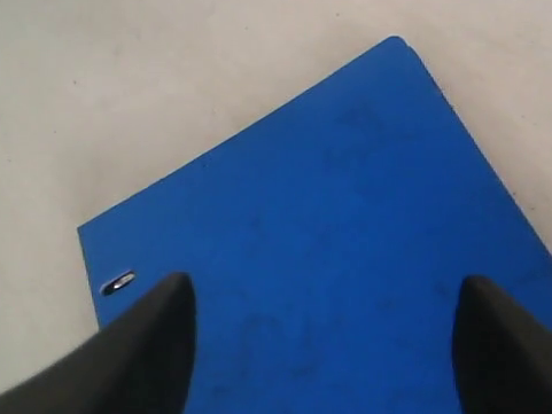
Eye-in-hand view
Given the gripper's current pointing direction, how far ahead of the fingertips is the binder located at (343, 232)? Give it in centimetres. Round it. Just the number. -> 7
